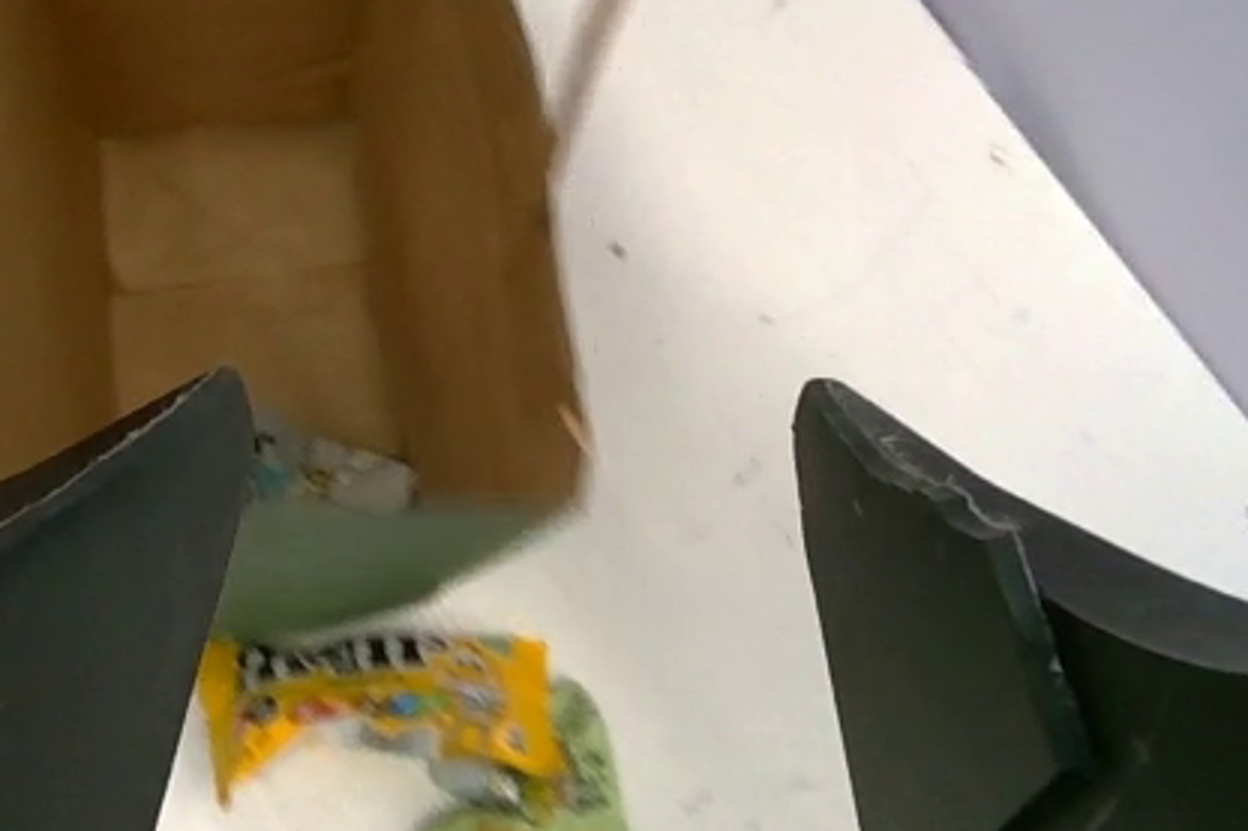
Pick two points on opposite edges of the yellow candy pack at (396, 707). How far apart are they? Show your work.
Physical size ≈ 12.3 cm
Edges: (207, 723), (548, 695)
Size in the image = √((548 - 207)² + (723 - 695)²) = 342 px
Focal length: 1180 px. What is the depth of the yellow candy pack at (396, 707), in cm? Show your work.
Depth = focal length · physical size / size in the image = 1180 · 12.3 / 342 = 42.4 cm
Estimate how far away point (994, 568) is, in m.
0.086
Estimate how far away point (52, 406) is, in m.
0.324
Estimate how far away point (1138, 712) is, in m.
0.062
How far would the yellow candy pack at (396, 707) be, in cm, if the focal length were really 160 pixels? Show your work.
Depth = focal length · physical size / size in the image = 160 · 12.3 / 342 = 5.8 cm
